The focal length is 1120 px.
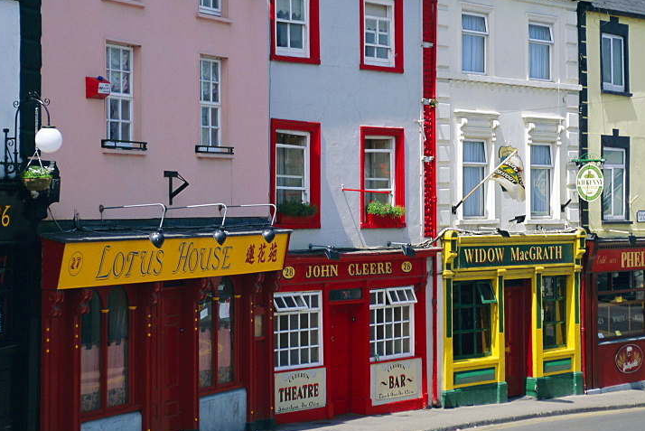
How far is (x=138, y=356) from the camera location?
58.6ft

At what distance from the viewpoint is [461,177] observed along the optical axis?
24174 millimetres

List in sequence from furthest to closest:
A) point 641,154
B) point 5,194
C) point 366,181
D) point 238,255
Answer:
point 641,154
point 366,181
point 238,255
point 5,194

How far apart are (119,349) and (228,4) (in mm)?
6205

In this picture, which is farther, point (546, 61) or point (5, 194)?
point (546, 61)

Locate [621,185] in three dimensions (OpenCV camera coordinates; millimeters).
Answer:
(7482, -746, 28040)

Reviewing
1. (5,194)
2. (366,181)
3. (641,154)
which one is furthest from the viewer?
(641,154)

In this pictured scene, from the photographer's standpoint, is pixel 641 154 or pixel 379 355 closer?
pixel 379 355

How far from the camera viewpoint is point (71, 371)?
53.7 ft

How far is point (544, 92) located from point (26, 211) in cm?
1417

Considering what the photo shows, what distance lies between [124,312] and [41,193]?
296 centimetres

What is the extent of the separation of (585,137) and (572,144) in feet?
1.80

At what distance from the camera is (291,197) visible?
2115cm

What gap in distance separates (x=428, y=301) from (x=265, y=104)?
6044 millimetres

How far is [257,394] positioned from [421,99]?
7.22 metres

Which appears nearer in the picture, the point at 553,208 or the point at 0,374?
the point at 0,374

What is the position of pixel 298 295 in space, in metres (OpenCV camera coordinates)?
(-0.45, 1.51, 21.24)

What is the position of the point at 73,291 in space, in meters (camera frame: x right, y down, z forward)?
(-3.61, 1.10, 16.43)

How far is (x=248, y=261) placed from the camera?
62.9 feet

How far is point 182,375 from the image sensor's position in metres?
18.8

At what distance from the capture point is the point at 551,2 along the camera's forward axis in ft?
85.3

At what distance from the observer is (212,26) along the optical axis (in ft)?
62.8

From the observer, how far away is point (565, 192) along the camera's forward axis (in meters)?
26.4
